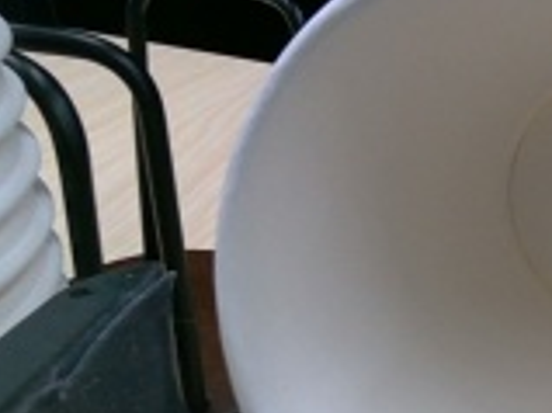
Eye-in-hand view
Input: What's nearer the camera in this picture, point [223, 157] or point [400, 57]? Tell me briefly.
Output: point [400, 57]
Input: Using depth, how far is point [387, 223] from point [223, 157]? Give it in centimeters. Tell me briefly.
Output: The distance is about 33.2 cm.
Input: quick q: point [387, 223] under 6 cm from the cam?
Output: no
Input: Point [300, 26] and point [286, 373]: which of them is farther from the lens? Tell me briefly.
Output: Point [300, 26].
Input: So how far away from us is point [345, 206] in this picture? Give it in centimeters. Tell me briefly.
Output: Somewhere near 10.8 cm.
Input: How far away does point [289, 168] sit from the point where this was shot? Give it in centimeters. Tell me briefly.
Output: The depth is 9.8 cm.
